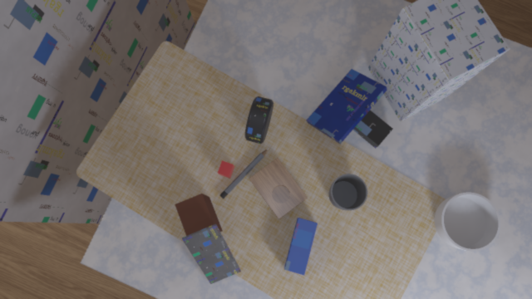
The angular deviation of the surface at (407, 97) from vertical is 0 degrees.
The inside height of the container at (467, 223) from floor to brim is 4.0 cm.
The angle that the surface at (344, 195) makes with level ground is 0 degrees.
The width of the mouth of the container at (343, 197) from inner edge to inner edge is 5.9 cm.
